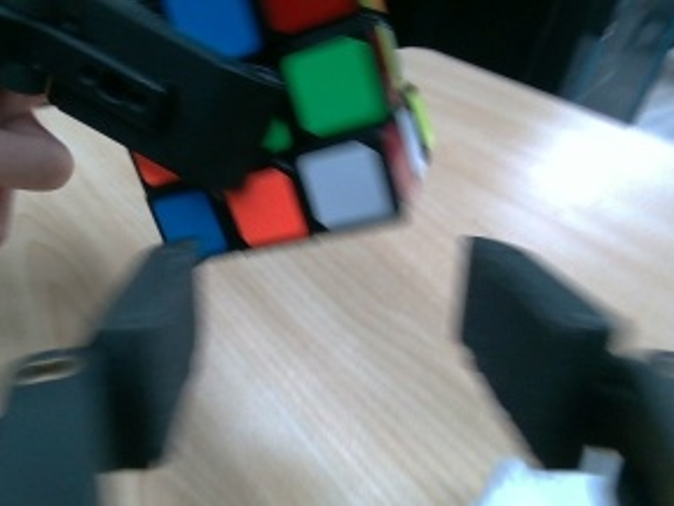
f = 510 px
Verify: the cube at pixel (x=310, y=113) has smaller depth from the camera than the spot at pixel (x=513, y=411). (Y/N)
Y.
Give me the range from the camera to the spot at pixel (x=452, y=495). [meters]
0.176
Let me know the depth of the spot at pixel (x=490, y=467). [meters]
0.187
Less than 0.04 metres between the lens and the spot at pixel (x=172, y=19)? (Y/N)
N.
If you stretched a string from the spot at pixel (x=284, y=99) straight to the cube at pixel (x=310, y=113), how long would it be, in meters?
0.004
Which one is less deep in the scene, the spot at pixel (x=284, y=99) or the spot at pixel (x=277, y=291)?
spot at pixel (x=284, y=99)
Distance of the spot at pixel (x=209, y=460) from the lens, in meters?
0.173
